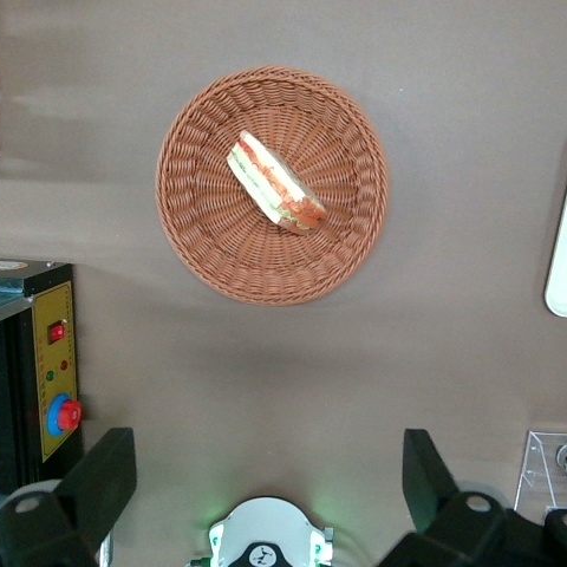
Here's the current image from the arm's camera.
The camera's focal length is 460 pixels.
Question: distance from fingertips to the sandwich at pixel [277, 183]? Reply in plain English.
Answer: About 0.395 m straight-line.

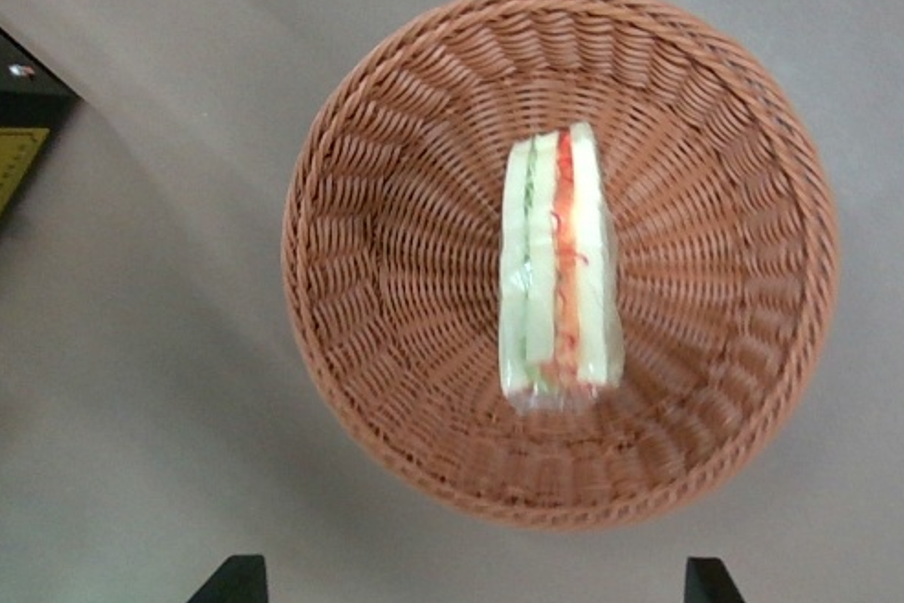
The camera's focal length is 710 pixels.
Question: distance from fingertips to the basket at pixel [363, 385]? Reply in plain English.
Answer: About 0.271 m straight-line.

